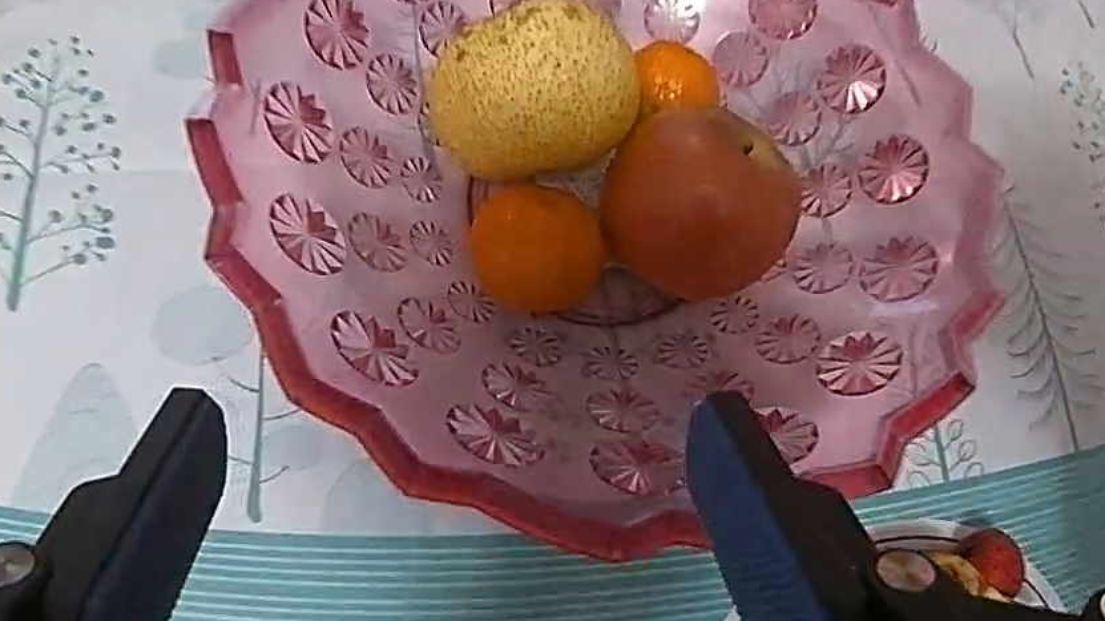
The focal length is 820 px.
Q1. Suppose the frame gets spun around a half turn. Would the red apple then be to the right or left of the speckled yellow pear?
A1. left

Q2. A vertical partition drawn in the image halfway between the speckled yellow pear and the red apple splits the picture in two. Which part holds the speckled yellow pear: left or right?
A2. left

